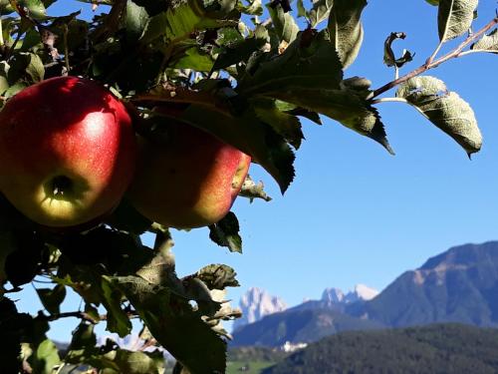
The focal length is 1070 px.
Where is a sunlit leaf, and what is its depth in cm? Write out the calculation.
Position in the image: (443, 110)
Edges: (408, 80), (481, 144)
Span in pixels = sqrt((481 - 408)^2 + (144 - 80)^2) = 97 px
Actual span: about 6.2 cm
Depth = focal length * actual span / span in pixels = 1070 * 6.2 / 97 = 68.4 cm
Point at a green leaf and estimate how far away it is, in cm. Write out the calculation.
Position in the image: (343, 110)
Edges: (289, 90), (384, 130)
Span in pixels = sqrt((384 - 289)^2 + (130 - 90)^2) = 103 px
Actual span: about 5.9 cm
Depth = focal length * actual span / span in pixels = 1070 * 5.9 / 103 = 61.3 cm
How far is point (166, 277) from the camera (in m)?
0.690
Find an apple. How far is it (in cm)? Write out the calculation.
Position in the image: (186, 177)
Edges: (130, 186), (248, 168)
Span in pixels = sqrt((248 - 130)^2 + (186 - 168)^2) = 119 px
Actual span: about 7.1 cm
Depth = focal length * actual span / span in pixels = 1070 * 7.1 / 119 = 63.8 cm
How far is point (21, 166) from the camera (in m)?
0.589
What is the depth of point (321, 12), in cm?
83.8
